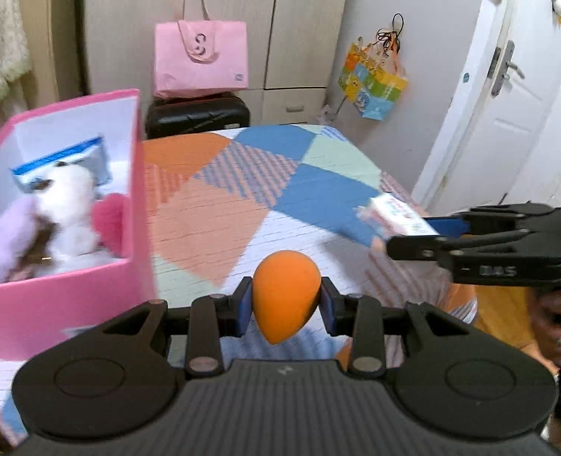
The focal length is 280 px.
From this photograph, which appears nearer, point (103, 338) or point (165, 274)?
point (103, 338)

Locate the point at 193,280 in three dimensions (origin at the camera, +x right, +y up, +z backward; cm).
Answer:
(-8.1, -5.0, -25.0)

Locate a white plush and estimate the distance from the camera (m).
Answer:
(69, 216), 0.213 m

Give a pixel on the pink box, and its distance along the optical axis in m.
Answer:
(56, 302), 0.118 m

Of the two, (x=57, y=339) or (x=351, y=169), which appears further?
(x=351, y=169)

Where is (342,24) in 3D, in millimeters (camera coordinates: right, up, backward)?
(287, 939, -1014)

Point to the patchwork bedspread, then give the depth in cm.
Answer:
[243,197], 34.4 cm

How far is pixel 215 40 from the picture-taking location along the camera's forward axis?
0.765 metres

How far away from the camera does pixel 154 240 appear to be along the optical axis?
0.275 meters

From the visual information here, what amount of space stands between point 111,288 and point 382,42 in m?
1.094

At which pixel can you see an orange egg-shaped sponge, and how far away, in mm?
(285,292), 127 mm

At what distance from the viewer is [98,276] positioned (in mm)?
120

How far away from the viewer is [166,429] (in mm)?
40

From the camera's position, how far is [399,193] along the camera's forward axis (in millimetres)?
401

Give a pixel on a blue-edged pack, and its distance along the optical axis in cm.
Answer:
[58,156], 23.1 cm

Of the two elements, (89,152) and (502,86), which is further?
(502,86)

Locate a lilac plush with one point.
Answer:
(4,238)

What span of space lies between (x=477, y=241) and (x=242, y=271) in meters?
0.204

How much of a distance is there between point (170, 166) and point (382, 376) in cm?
37.9

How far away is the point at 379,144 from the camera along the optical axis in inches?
41.41

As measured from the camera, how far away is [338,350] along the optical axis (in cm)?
21.8

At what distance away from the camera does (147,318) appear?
3.18 inches

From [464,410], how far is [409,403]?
0.013 m
